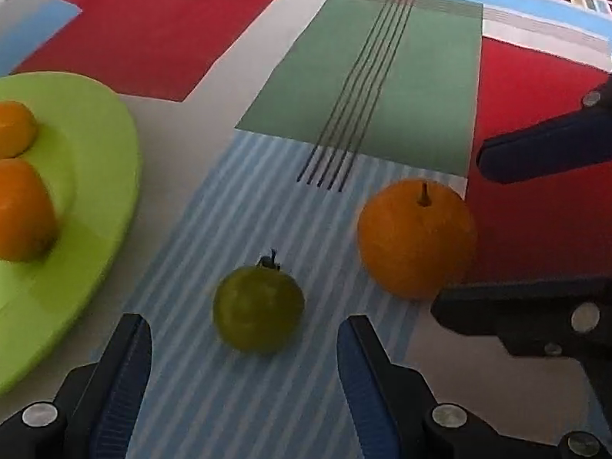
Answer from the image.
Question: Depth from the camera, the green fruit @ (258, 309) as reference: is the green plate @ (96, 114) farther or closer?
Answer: farther

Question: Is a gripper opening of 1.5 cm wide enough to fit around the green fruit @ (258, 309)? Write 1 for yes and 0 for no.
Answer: 0

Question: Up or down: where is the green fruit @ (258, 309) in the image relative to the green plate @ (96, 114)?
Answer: down

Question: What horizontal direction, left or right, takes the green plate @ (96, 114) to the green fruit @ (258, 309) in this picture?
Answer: right

